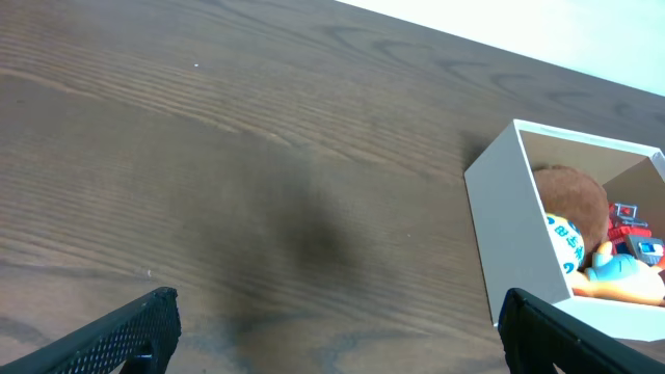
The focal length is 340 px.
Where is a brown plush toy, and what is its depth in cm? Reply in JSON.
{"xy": [574, 196], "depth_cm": 32.9}
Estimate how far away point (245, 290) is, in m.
0.298
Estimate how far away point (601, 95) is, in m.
0.608
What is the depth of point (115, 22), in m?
0.444
